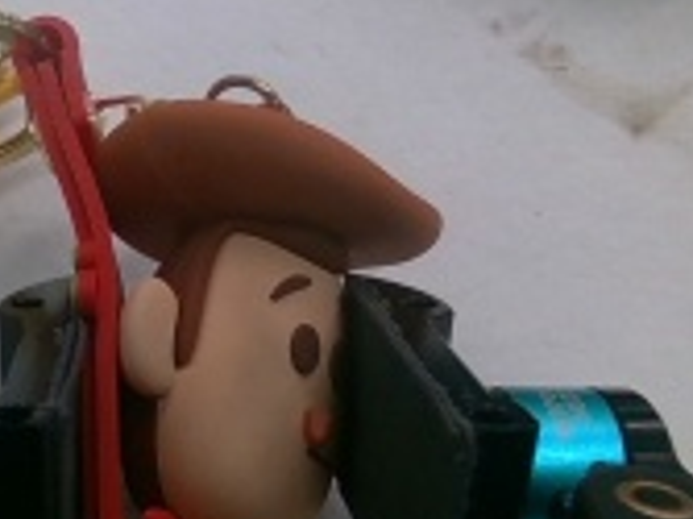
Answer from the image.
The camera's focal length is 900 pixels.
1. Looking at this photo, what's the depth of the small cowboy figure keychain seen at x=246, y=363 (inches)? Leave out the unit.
3.5
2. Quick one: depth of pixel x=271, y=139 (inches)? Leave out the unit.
3.5
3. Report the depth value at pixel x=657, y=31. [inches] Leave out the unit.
6.8
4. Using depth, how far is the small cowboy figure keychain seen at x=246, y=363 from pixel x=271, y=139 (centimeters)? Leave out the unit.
2.2
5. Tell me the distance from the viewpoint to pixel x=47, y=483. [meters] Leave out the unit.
0.069
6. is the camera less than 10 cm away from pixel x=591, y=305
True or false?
False.
